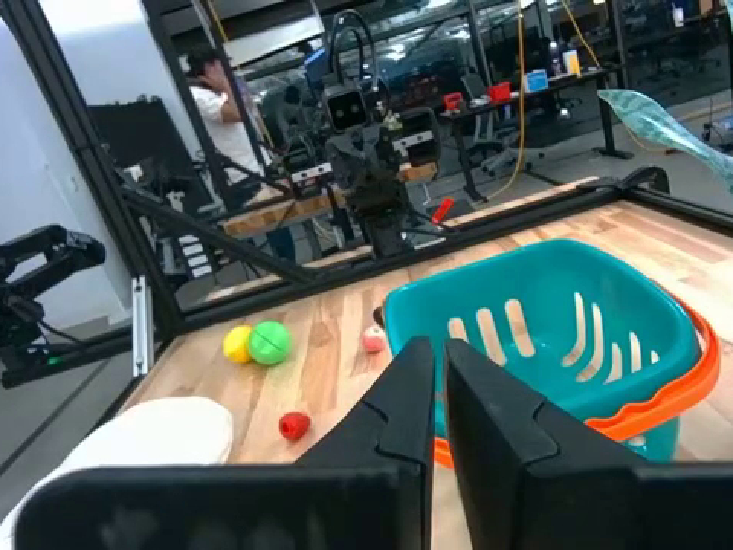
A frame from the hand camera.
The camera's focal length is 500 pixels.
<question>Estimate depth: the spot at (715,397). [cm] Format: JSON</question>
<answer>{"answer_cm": 31.3}</answer>
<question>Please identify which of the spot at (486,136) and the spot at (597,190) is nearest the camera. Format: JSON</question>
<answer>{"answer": "spot at (597,190)"}</answer>
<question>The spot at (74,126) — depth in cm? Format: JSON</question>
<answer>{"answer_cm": 72.2}</answer>
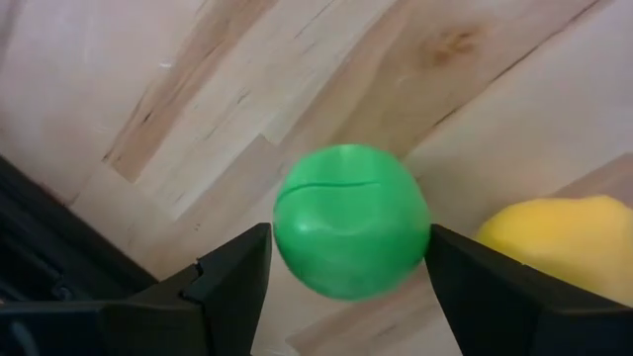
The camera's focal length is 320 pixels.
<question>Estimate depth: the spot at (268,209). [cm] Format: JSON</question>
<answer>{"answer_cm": 14.3}</answer>
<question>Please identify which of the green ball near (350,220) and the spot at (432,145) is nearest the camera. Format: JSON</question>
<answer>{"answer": "green ball near (350,220)"}</answer>
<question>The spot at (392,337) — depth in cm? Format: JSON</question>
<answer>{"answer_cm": 16.3}</answer>
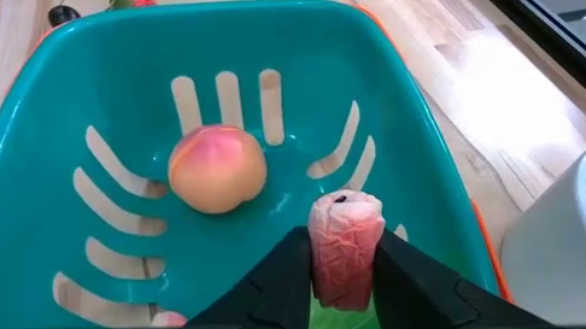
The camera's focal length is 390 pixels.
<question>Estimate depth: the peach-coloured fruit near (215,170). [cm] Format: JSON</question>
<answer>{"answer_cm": 20.2}</answer>
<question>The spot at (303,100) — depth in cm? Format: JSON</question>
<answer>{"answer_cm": 23.8}</answer>
